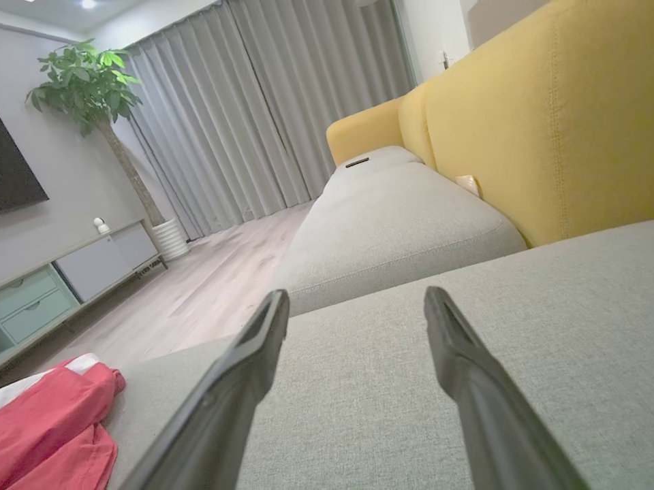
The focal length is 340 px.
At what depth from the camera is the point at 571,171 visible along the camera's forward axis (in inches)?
20.48

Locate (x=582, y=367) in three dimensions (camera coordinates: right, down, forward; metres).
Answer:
(0.190, 0.091, 0.227)

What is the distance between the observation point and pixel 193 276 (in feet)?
8.51

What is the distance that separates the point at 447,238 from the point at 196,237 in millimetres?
4052

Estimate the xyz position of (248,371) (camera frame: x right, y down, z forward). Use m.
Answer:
(-0.018, 0.029, 0.077)

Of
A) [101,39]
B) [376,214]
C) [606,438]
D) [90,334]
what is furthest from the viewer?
[101,39]

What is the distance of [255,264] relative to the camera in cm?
227.2

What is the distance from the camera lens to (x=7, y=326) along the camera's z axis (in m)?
1.84

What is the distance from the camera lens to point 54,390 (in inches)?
15.41

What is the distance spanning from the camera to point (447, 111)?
3.658 feet

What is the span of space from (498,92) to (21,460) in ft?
2.83

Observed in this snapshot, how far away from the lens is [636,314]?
0.26 metres

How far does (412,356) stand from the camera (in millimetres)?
303

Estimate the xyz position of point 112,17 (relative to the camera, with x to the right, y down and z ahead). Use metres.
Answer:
(-2.094, -2.231, 3.518)

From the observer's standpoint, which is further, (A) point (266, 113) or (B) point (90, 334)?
(A) point (266, 113)

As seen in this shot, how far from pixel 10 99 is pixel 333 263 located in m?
3.23

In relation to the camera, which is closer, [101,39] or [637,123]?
[637,123]

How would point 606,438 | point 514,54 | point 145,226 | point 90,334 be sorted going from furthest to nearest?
point 145,226 → point 90,334 → point 514,54 → point 606,438

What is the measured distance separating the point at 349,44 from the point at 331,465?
12.674 feet

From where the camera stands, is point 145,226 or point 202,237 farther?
point 202,237

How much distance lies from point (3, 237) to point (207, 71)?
7.818 ft

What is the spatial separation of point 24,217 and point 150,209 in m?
1.07

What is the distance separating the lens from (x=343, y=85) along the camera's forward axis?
3.57m
